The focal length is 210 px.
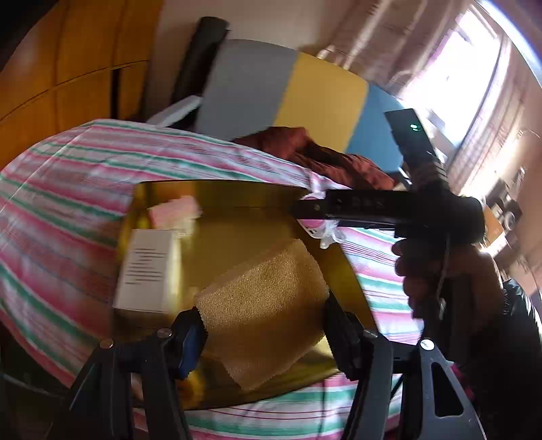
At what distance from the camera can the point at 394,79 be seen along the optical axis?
0.755 meters

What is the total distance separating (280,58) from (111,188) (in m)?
0.922

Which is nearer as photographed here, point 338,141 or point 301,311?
point 301,311

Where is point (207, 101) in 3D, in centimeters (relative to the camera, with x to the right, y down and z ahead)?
(-28.9, -65.8, 83.3)

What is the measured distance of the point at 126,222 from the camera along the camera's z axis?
0.204 m

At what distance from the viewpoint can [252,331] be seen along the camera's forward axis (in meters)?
0.095

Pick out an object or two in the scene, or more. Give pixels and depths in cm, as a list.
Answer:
- gold tray [236, 193]: 32.6 cm
- sponge [261, 311]: 9.7 cm

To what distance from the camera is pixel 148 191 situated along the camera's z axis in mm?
267

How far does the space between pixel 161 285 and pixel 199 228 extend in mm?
138

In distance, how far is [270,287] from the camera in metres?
0.102

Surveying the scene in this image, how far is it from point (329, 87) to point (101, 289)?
3.600 ft

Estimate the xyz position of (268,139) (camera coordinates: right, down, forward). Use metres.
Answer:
(0.007, -0.296, 0.589)

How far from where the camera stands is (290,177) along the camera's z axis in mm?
465

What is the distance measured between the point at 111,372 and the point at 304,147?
705mm

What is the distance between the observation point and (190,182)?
11.23 inches

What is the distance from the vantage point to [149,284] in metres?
0.166

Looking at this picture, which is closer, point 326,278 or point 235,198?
point 326,278

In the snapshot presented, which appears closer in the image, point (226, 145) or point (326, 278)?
point (326, 278)
